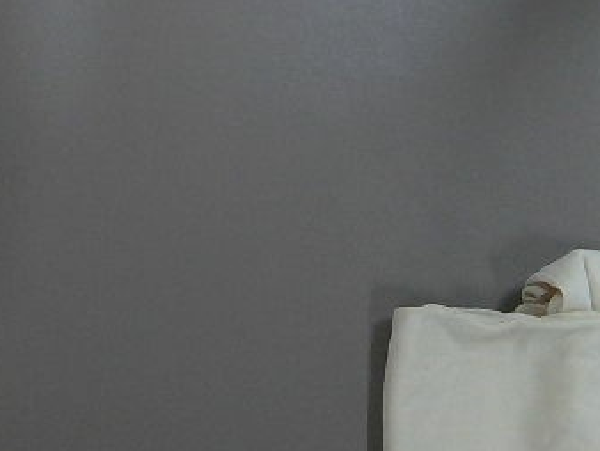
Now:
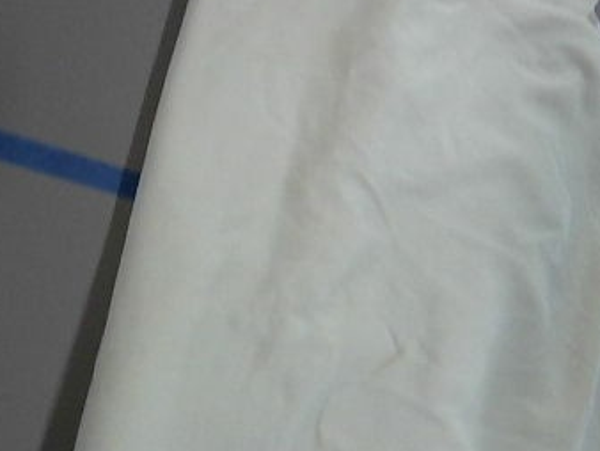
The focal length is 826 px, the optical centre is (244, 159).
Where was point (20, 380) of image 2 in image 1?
out of view
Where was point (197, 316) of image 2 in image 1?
out of view
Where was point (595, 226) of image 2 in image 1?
out of view
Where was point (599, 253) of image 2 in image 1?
out of view
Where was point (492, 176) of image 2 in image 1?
out of view
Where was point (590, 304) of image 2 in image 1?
out of view
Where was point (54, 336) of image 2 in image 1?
out of view
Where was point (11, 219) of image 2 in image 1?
out of view
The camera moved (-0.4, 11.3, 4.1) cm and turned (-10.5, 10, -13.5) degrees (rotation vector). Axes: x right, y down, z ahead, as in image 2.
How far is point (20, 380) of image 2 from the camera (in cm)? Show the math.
In image 1: out of view, so can't triangulate
Depth by eye ~ 26.4 cm
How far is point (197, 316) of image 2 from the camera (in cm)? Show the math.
In image 1: out of view, so can't triangulate
Depth by eye ~ 28.3 cm
